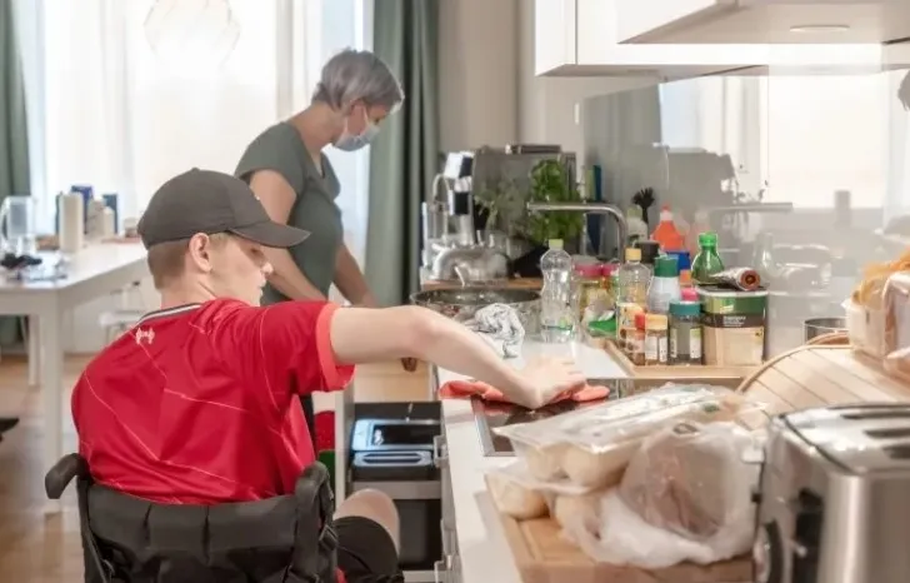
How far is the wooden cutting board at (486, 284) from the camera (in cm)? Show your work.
Edges: (421, 284), (542, 284)
True size ≈ 35.7 cm
Size in pixels = 542 − 421 = 121 px
Focal length ≈ 1150 px
Depth = focal length × true size / size in pixels = 1150 × 35.7 / 121 = 339.3 cm
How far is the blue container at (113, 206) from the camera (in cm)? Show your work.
Edges: (113, 192), (115, 234)
True size ≈ 20.6 cm
Size in pixels = √((115 − 113)² + (234 − 192)²) = 42 px
Depth = focal length × true size / size in pixels = 1150 × 20.6 / 42 = 564.0 cm
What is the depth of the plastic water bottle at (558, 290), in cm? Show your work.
Edges: (558, 238), (558, 342)
True size ≈ 23.3 cm
Size in pixels = 342 − 238 = 104 px
Depth = focal length × true size / size in pixels = 1150 × 23.3 / 104 = 257.6 cm
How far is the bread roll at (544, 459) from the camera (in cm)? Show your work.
Edges: (516, 447), (566, 447)
True size ≈ 5.2 cm
Size in pixels = 566 − 516 = 50 px
Depth = focal length × true size / size in pixels = 1150 × 5.2 / 50 = 119.6 cm
